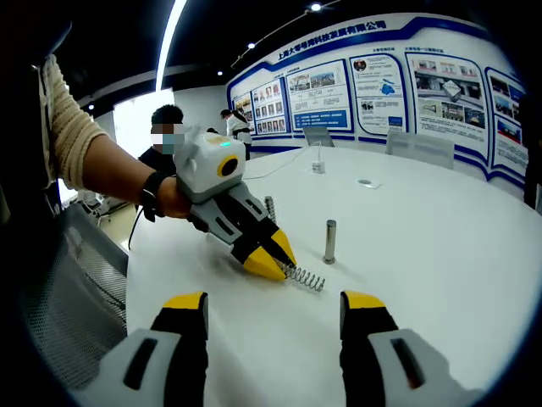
Range to the point at (146,169) in cm? Tell me briefly.
Depth: 21 cm.
I want to know how far the point at (328,189) is from the point at (289,273). Report lengths in cm. Tell me briefly.
Roughly 30 cm.
is the point at (328,189) closer than 28 cm to the camera
Yes or no?
No
